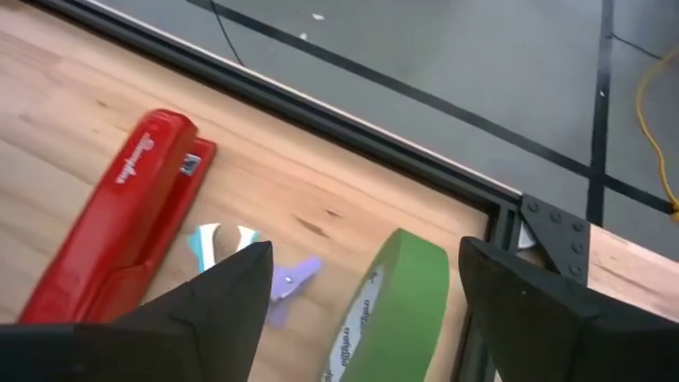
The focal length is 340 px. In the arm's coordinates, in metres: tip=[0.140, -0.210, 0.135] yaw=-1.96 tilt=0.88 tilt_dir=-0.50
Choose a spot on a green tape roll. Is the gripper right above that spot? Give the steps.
Green tape roll: pixel (392, 309)
Spot straight below the gripper: (322, 325)
Gap right in the image ≈ 0.017 m
Gap up in the image ≈ -0.012 m (measured in the arm's xy plane; from this camera angle, the point appears above the landing spot)
Image right, in the arm's axes = (cos(yaw), sin(yaw)) = (cos(-1.96), sin(-1.96)) = (-0.379, -0.925)
Image up, in the arm's axes = (-sin(yaw), cos(yaw)) = (0.925, -0.379)
Move = gap right · image right + gap up · image up = 0.017 · (-0.379, -0.925) + (-0.012) · (0.925, -0.379) = (-0.018, -0.011) m
Goal = tip + move = (0.140, -0.210) + (-0.018, -0.011) = (0.122, -0.221) m
Distance to move = √((-0.018)² + (-0.011)²) = 0.021 m
Lined up (within 0.02 m)? 0.021 ≥ 0.02, so no
